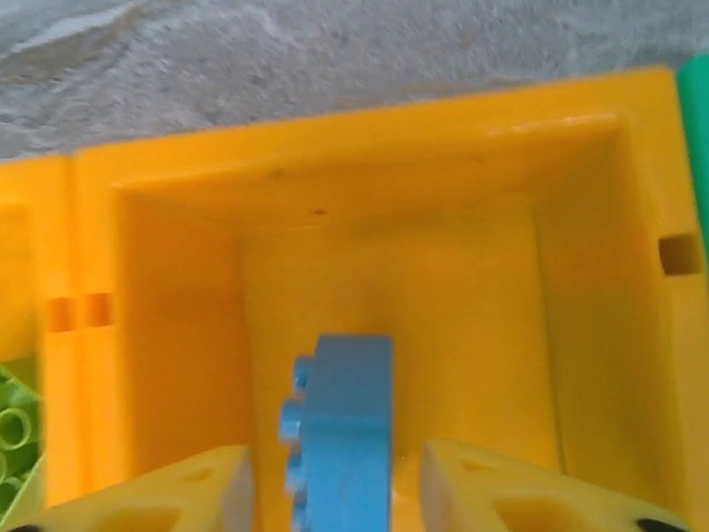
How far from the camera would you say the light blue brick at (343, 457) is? approximately 10.6 cm
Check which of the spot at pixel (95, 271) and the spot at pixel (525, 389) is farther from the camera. the spot at pixel (525, 389)
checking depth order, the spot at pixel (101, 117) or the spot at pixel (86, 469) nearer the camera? the spot at pixel (86, 469)
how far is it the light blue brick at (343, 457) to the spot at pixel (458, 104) approximately 7.3 cm
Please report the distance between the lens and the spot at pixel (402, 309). approximately 17.4 cm
